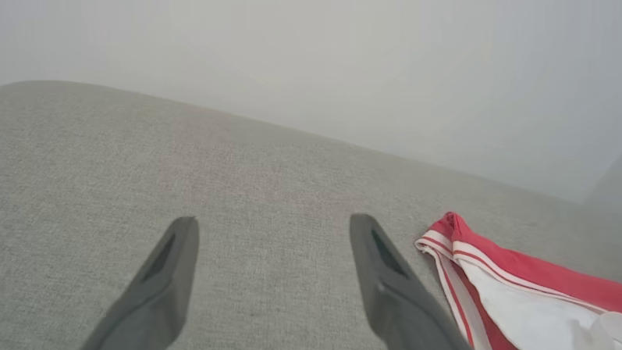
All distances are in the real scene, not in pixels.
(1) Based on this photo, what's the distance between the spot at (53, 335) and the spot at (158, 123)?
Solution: 24.7 cm.
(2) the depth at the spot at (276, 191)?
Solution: 34.3 cm.
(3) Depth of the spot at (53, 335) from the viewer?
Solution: 18.7 cm.
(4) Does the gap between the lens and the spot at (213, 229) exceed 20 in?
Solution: No.
